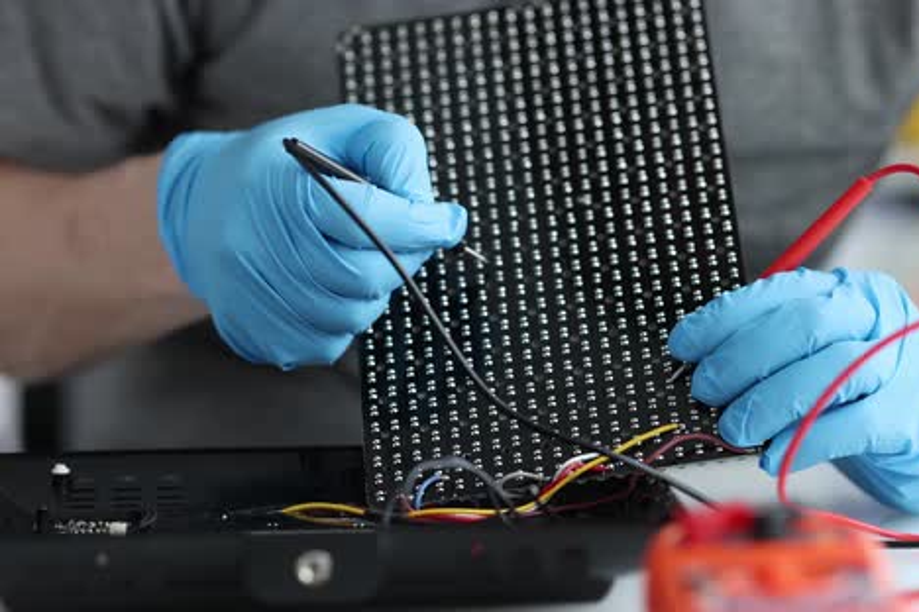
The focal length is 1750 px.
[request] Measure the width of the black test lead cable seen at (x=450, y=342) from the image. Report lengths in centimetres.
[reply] 0.4 cm
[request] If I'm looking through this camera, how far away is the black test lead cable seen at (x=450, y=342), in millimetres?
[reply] 708 mm
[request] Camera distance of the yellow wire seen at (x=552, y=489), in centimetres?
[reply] 71.4 cm
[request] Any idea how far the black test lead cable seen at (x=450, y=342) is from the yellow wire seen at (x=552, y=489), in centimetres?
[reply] 7.3 cm
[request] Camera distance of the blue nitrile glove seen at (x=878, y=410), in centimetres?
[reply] 73.2 cm
